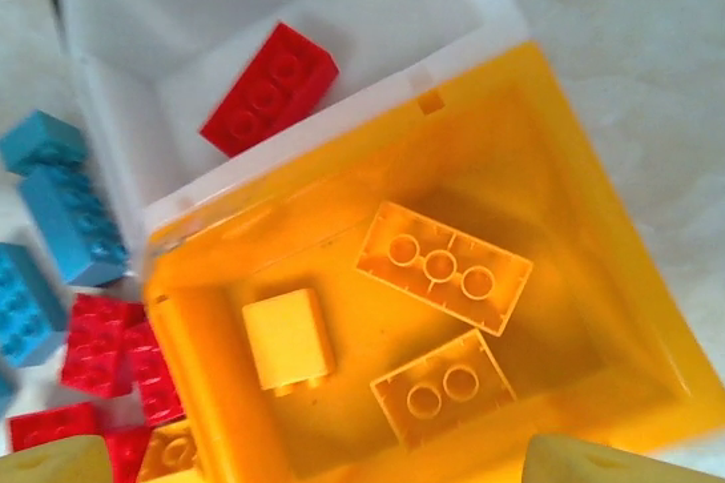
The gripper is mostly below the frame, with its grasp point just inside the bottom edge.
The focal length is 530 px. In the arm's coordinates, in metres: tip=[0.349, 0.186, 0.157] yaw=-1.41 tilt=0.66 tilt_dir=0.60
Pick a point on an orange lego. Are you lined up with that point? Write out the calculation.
Orange lego: pixel (471, 278)
Where the gripper would land if it went straight down: (411, 392)
Gap right in the picture ≈ 0.024 m
Gap up in the picture ≈ 0.045 m
Picture right, in the arm's axes = (cos(yaw), sin(yaw)) = (cos(-1.41), sin(-1.41)) = (0.160, -0.987)
Picture up, in the arm's axes = (-sin(yaw), cos(yaw)) = (0.987, 0.160)
Move = gap right × picture right + gap up × picture up = 0.024 × (0.160, -0.987) + 0.045 × (0.987, 0.160) = (0.048, -0.016) m
Target = tip + move = (0.349, 0.186) + (0.048, -0.016) = (0.397, 0.170) m
Length of the move = √(0.048² + (-0.016)²) = 0.051 m
Lined up (within 0.02 m)? 0.051 ≥ 0.02, so no
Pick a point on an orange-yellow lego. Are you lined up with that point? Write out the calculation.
Orange-yellow lego: pixel (456, 383)
Where the gripper would land if it went straight down: (411, 392)
Gap right in the picture ≈ 0.017 m
Gap up in the picture ≈ 0.003 m
Picture right, in the arm's axes = (cos(yaw), sin(yaw)) = (cos(-1.41), sin(-1.41)) = (0.160, -0.987)
Picture up, in the arm's axes = (-sin(yaw), cos(yaw)) = (0.987, 0.160)
Move = gap right × picture right + gap up × picture up = 0.017 × (0.160, -0.987) + 0.003 × (0.987, 0.160) = (0.006, -0.016) m
Target = tip + move = (0.349, 0.186) + (0.006, -0.016) = (0.355, 0.170) m
Length of the move = √(0.006² + (-0.016)²) = 0.017 m
Lined up (within 0.02 m)? 0.017 < 0.02, so yes
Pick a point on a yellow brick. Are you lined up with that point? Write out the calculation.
Yellow brick: pixel (170, 481)
Where the gripper would land if it went straight down: (411, 392)
Gap right in the picture ≈ -0.106 m
Gap up in the picture ≈ -0.041 m
Picture right, in the arm's axes = (cos(yaw), sin(yaw)) = (cos(-1.41), sin(-1.41)) = (0.160, -0.987)
Picture up, in the arm's axes = (-sin(yaw), cos(yaw)) = (0.987, 0.160)
Move = gap right × picture right + gap up × picture up = -0.106 × (0.160, -0.987) + (-0.041) × (0.987, 0.160) = (-0.057, 0.098) m
Target = tip + move = (0.349, 0.186) + (-0.057, 0.098) = (0.292, 0.284) m
Length of the move = √((-0.057)² + 0.098²) = 0.113 m
Lined up (within 0.02 m)? 0.113 ≥ 0.02, so no
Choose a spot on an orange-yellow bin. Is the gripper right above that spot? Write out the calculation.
Orange-yellow bin: pixel (490, 157)
Where the gripper would land if it went straight down: (411, 392)
Gap right in the picture ≈ 0.035 m
Gap up in the picture ≈ 0.095 m
Picture right, in the arm's axes = (cos(yaw), sin(yaw)) = (cos(-1.41), sin(-1.41)) = (0.160, -0.987)
Picture up, in the arm's axes = (-sin(yaw), cos(yaw)) = (0.987, 0.160)
Move = gap right × picture right + gap up × picture up = 0.035 × (0.160, -0.987) + 0.095 × (0.987, 0.160) = (0.099, -0.019) m
Target = tip + move = (0.349, 0.186) + (0.099, -0.019) = (0.448, 0.167) m
Length of the move = √(0.099² + (-0.019)²) = 0.101 m
Lined up (within 0.02 m)? 0.101 ≥ 0.02, so no
